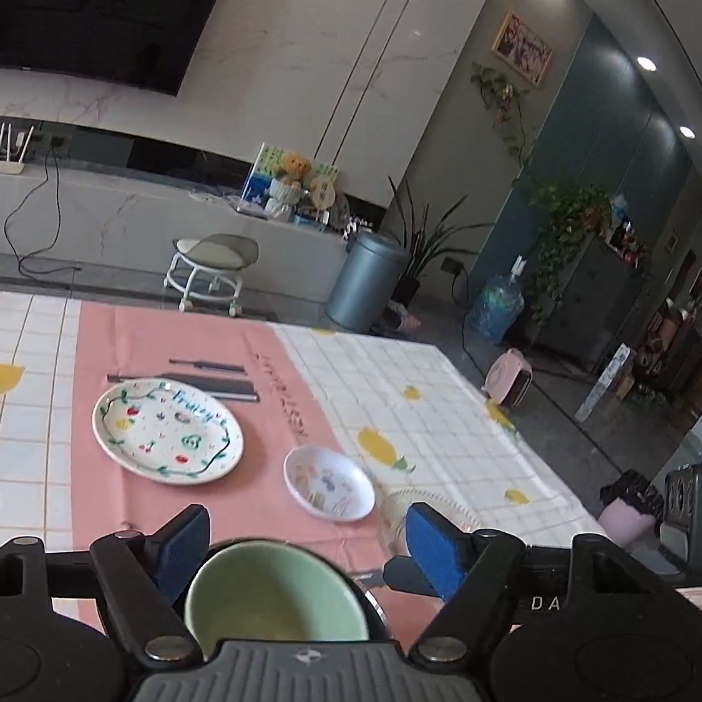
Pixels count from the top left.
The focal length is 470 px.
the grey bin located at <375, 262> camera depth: 183.0 cm.
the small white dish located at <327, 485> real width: 9.9 cm.
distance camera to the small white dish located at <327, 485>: 46.4 cm.
